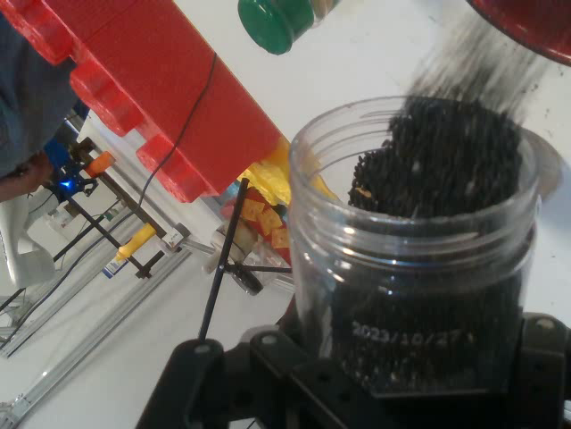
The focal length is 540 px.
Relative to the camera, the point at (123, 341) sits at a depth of 255.6 centimeters.
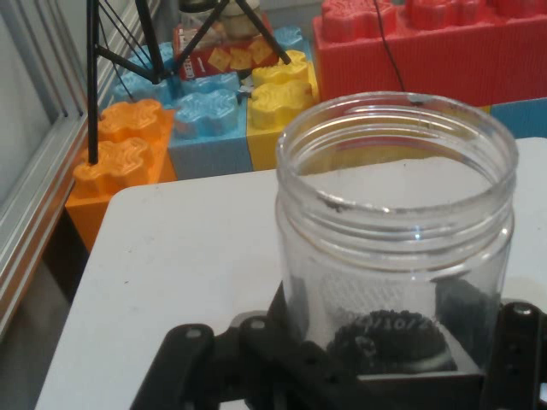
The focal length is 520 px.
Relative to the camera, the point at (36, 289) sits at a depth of 88.8 centimeters.
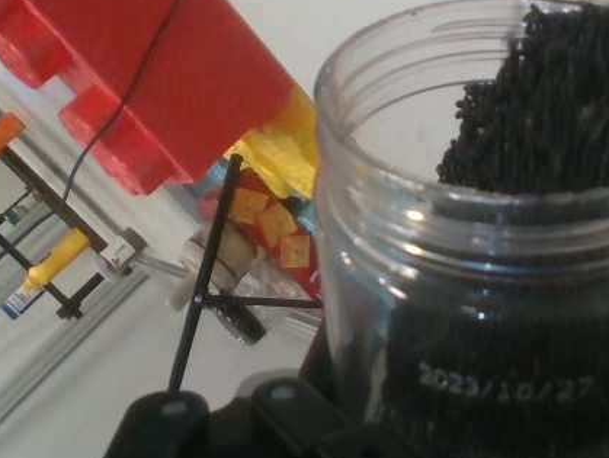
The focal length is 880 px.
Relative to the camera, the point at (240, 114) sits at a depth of 87.7 centimeters.
